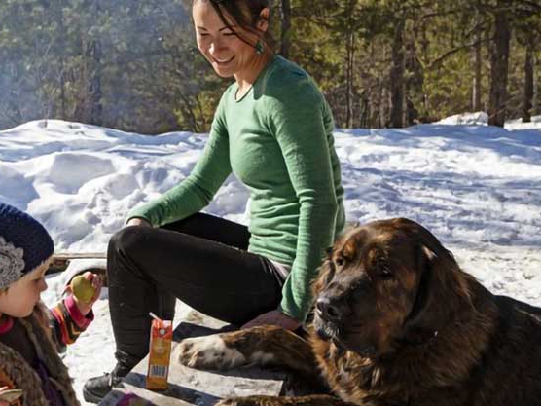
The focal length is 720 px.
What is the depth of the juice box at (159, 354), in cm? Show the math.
Edge pixels: (163, 320), (156, 391)
Real span ≈ 26.5 cm
Span in the image = √((163 − 156)² + (391 − 320)²) = 71 px
Depth = focal length × real span / span in the image = 720 × 26.5 / 71 = 268.7 cm
